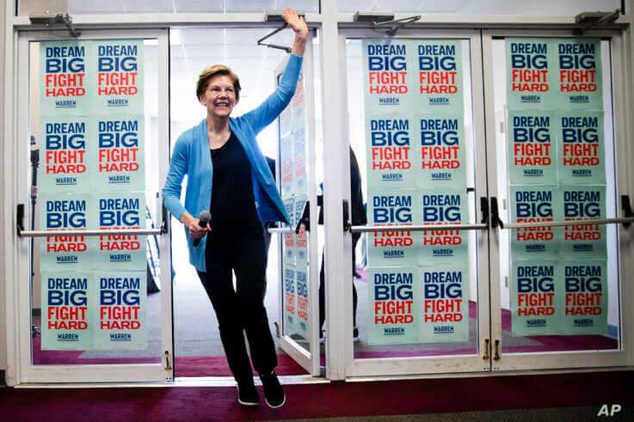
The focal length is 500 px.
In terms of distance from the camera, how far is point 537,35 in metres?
3.25

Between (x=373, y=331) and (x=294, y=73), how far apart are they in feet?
5.40

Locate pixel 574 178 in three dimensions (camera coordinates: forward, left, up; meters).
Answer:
(3.28, -1.68, 0.21)

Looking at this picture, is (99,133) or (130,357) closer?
(99,133)

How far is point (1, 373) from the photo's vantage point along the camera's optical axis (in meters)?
3.01

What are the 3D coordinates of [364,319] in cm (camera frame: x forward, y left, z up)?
(503, -47, -108)

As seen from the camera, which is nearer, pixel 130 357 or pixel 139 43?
pixel 139 43

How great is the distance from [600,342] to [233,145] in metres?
2.74

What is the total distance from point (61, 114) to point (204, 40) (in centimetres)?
401

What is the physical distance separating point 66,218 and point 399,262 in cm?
210

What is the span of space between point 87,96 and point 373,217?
195cm

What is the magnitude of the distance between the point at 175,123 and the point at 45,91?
1065cm

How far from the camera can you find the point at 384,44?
126 inches

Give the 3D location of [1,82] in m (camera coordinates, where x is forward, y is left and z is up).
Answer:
(3.05, 1.92, 0.78)

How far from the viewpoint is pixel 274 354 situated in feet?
8.61

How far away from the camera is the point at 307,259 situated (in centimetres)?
321

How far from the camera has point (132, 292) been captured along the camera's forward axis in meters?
3.12

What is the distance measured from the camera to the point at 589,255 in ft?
10.8

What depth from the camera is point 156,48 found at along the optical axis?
315cm

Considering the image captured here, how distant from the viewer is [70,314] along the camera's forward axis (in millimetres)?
3125
